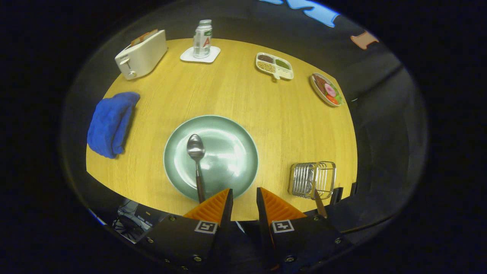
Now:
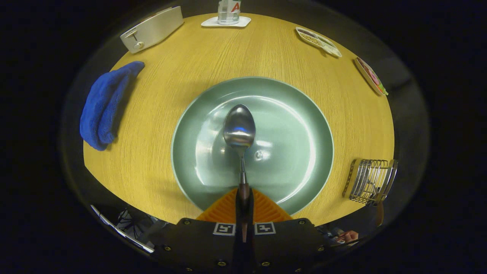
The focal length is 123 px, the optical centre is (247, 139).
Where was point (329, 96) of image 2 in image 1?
[267, 120]
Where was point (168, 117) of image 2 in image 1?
[161, 139]
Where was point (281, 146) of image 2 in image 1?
[225, 156]
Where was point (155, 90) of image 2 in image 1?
[150, 119]
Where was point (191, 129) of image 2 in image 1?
[175, 147]
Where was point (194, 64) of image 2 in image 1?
[174, 102]
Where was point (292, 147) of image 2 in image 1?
[232, 156]
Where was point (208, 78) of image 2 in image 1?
[183, 114]
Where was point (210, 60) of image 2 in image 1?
[185, 99]
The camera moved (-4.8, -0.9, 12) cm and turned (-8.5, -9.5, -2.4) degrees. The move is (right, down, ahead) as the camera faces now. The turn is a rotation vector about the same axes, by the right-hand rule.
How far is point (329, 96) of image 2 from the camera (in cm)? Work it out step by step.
In image 1: (267, 120)
Lens distortion: too large to triangulate
Estimated depth ≈ 18.7 cm
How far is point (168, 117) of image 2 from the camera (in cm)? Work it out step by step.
In image 1: (161, 139)
Lens distortion: too large to triangulate
Estimated depth ≈ 15.0 cm
